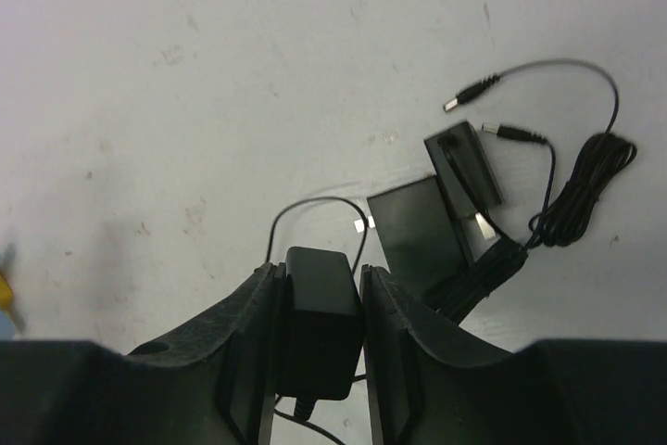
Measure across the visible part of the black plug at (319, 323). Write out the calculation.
Real span: about 5.7 cm
Endpoints: (315, 400), (324, 250)
Apparent span = sqrt((324 - 315)^2 + (400 - 250)^2) = 150 px
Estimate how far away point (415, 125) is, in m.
0.258
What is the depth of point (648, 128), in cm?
20.4
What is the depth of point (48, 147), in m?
0.442
